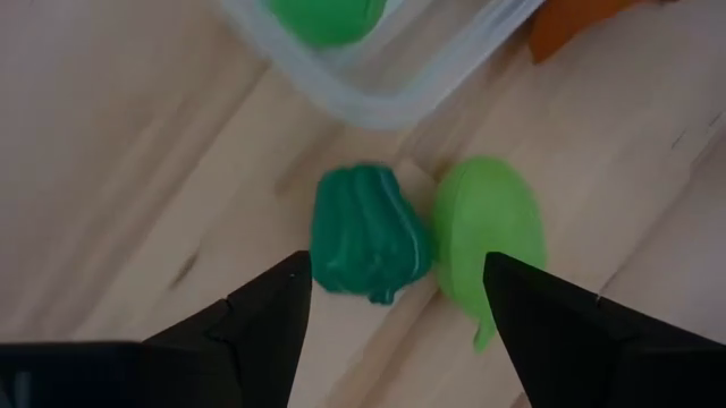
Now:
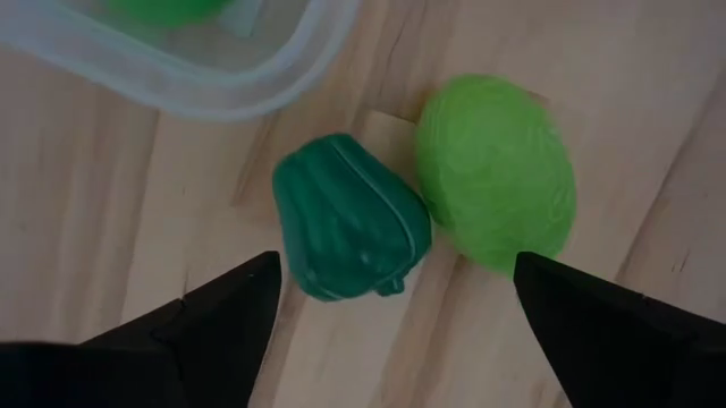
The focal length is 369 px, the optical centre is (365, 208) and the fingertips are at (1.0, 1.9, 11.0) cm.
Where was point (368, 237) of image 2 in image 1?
[387, 248]
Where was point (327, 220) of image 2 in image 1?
[359, 225]
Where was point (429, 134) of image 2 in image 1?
[452, 188]
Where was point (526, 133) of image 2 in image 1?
[522, 210]
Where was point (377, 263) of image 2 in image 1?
[386, 270]
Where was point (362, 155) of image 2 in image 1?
[399, 186]
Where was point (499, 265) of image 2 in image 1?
[469, 307]
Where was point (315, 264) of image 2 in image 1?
[339, 257]
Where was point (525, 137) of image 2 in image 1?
[521, 213]
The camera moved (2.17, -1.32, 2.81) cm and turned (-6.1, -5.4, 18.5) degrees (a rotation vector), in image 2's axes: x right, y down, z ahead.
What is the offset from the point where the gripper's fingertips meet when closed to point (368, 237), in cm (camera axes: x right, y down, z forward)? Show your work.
Match in image 1: (387, 248)
Lens distortion: small
With the camera's turn undone = (387, 248) rotated by (6.1, 5.4, -18.5) degrees = (427, 195)
Shift in x = 427 - 368 = 59 px
Pixels from centre = 427 - 365 = 62 px
Depth = (focal length * move right - pixels from centre * move ahead) / shift = (369 * 2.17 - 62 * 2.81) / 59 = (800.73 - 174.22) / 59 = 626.51 / 59 = 10.6 cm
Right of the camera = (x - centre x) * depth / focal length = (368 - 365) * 10.6 / 369 = 0.1 cm
Down from the camera = (y - centre y) * depth / focal length = (237 - 208) * 10.6 / 369 = 0.8 cm
Offset = (right, down, depth) - fingertips = (0.1, 0.8, 10.6) - (1.0, 1.9, 11.0) = (-0.9, -1.1, -0.4) cm
Between the fingers? maybe
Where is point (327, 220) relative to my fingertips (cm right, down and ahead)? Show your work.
Match in image 1: (359, 225)
Lens distortion: small
With the camera's turn undone = (359, 225) rotated by (6.1, 5.4, -18.5) degrees = (393, 182)
Shift in x = 393 - 327 = 66 px
Pixels from centre = 393 - 365 = 28 px
Depth = (focal length * move right - pixels from centre * move ahead) / shift = (369 * 2.17 - 28 * 2.81) / 66 = (800.73 - 78.68) / 66 = 722.05 / 66 = 10.9 cm
Right of the camera = (x - centre x) * depth / focal length = (327 - 365) * 10.9 / 369 = -1.1 cm
Down from the camera = (y - centre y) * depth / focal length = (220 - 208) * 10.9 / 369 = 0.4 cm
Offset = (right, down, depth) - fingertips = (-1.1, 0.4, 10.9) - (1.0, 1.9, 11.0) = (-2.1, -1.5, -0.1) cm
Between the fingers? maybe
